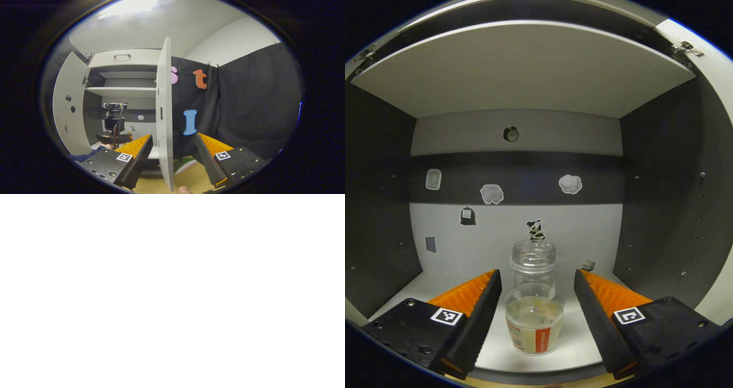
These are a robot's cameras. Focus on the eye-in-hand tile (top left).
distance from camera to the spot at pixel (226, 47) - 89.4 cm
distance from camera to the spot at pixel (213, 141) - 10.6 cm
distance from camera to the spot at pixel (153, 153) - 41.8 cm
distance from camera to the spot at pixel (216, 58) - 109.5 cm
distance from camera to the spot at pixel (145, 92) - 46.8 cm
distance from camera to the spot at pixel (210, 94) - 93.2 cm
